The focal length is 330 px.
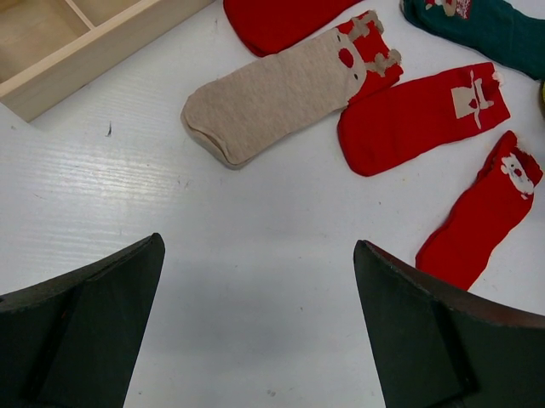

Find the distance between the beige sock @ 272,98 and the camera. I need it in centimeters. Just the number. 31.9
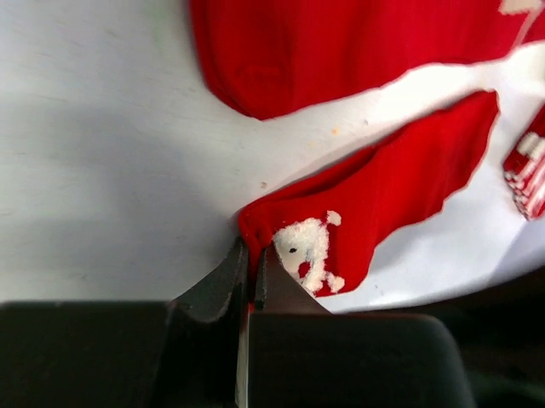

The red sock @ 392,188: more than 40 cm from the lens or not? No
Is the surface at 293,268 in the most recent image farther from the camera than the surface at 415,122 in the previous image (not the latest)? No
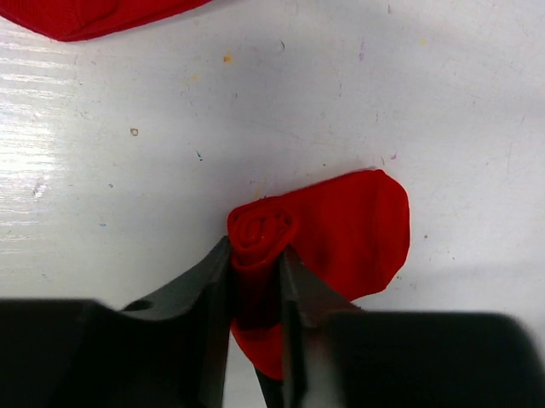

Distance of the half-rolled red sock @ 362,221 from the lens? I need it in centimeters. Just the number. 16.6
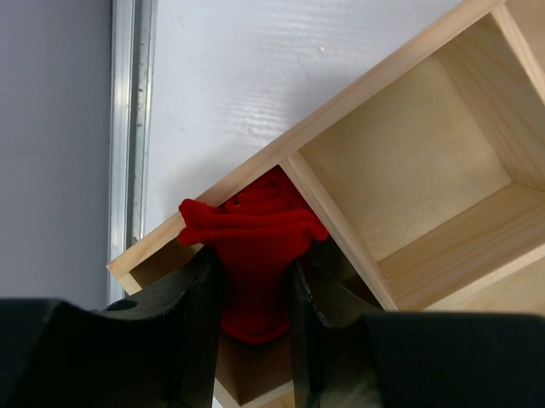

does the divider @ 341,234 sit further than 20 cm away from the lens No
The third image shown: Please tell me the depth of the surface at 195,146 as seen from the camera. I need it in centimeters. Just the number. 13.2
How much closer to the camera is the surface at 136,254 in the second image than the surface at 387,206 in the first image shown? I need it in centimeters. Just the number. 24.9
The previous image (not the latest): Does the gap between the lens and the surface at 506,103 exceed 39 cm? No
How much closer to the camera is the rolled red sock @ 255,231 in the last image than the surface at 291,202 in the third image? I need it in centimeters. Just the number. 4.5
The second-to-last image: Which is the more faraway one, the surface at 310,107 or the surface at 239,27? surface at 310,107
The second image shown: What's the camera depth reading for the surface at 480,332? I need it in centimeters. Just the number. 15.9
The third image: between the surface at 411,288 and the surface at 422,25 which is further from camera surface at 411,288
